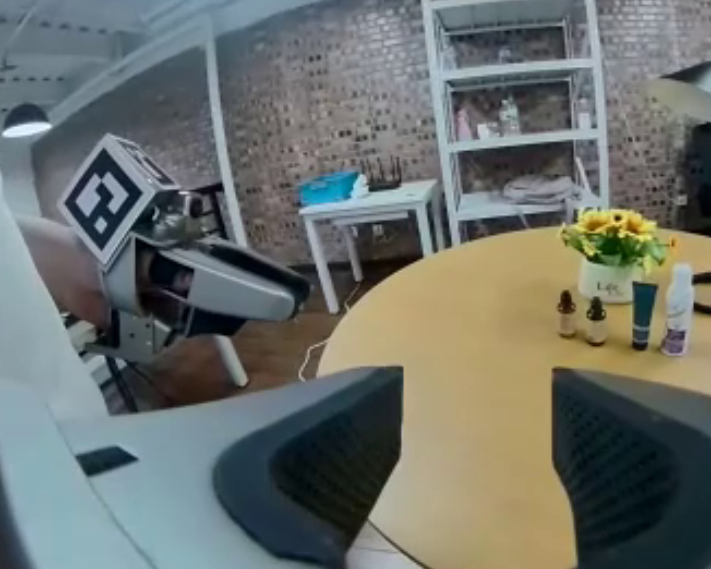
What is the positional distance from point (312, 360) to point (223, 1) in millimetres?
3122

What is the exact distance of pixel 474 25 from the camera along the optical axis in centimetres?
174.4

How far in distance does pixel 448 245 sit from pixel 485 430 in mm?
2310

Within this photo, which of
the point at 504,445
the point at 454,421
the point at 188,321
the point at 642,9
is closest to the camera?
the point at 188,321

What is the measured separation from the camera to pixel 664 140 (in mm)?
1555

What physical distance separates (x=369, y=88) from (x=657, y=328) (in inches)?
103.62

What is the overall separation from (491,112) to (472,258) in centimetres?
181.3

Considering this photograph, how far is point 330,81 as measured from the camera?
2.501 m

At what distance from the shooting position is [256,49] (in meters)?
2.653

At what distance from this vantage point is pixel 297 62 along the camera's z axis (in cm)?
254.4

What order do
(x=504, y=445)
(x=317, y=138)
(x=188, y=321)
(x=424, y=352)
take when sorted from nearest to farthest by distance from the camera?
(x=188, y=321) → (x=504, y=445) → (x=424, y=352) → (x=317, y=138)

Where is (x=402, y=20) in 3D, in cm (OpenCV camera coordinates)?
(21.5, -201.1, 204.2)

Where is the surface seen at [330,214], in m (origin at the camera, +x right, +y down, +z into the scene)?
(-0.167, -0.428, 2.105)

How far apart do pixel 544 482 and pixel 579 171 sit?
2.357 meters

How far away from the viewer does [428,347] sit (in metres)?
0.579

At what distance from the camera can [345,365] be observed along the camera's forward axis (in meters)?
0.602

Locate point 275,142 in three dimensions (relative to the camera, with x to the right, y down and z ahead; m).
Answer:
(-0.785, -1.242, 2.953)

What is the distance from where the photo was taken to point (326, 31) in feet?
7.636

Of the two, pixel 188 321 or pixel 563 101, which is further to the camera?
pixel 563 101

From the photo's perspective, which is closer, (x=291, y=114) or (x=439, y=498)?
(x=439, y=498)

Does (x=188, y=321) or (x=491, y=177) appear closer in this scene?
(x=188, y=321)

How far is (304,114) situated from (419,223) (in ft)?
5.197

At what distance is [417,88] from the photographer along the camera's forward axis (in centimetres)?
223.8
